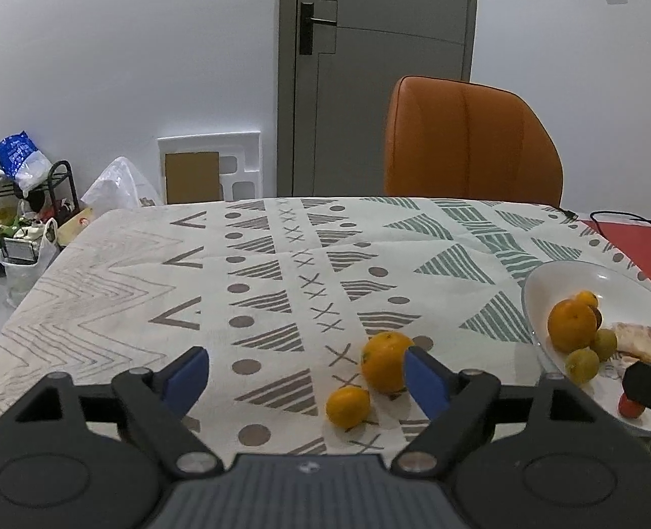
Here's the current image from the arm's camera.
Input: Which object has the greater depth, the spot at pixel (203, 25) or the spot at pixel (356, 154)?
Output: spot at pixel (356, 154)
Input: Which object has the greater depth, the spot at pixel (193, 428) or the spot at pixel (262, 186)?
Output: spot at pixel (262, 186)
Input: How far is the spot at pixel (356, 154) from the spot at pixel (87, 108) (m)? No need to be exact. Leave out the unit.
Output: 1.3
Input: Camera distance of the spot at pixel (136, 72) (m)? No need to be exact. Leave out the unit.
Output: 1.3
Input: what depth is the spot at pixel (87, 108) at
Report lengths in m. No need to be exact. Leave out the unit.
Output: 1.3
Input: How far does the camera sit from the spot at pixel (260, 58) (m)? No need to be exact. Leave out the unit.
Output: 1.4
